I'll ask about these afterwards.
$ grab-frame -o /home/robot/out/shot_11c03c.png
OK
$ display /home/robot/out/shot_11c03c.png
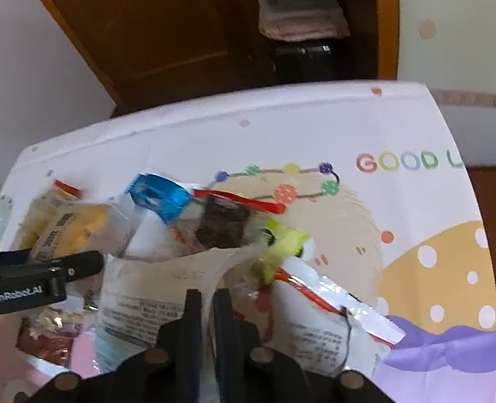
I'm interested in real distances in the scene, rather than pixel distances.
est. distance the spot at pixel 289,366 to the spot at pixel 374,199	18.3 centimeters.
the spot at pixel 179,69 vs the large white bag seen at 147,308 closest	The large white bag seen at 147,308.
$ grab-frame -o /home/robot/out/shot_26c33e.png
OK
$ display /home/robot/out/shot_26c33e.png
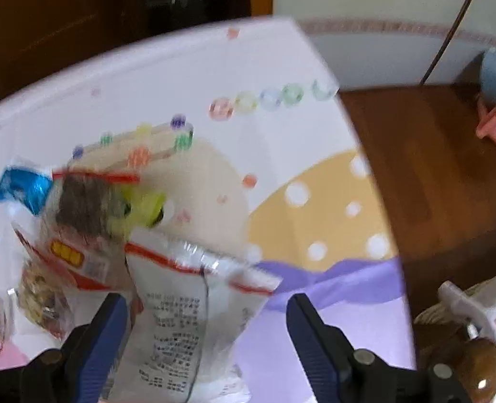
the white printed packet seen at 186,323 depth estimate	13.4 centimeters.
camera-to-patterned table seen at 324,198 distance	21.3 centimeters.
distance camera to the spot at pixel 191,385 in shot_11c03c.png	6.8 centimeters.
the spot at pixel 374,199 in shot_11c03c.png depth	22.5 centimeters.
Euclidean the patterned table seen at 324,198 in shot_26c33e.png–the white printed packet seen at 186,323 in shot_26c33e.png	13.3 centimeters.
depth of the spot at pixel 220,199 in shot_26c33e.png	21.3 centimeters.
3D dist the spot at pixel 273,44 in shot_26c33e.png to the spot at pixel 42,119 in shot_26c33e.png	25.2 centimeters.
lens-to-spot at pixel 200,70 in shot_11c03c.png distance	138.0 centimeters.
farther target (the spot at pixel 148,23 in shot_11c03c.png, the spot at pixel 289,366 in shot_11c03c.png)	The spot at pixel 148,23 in shot_11c03c.png.
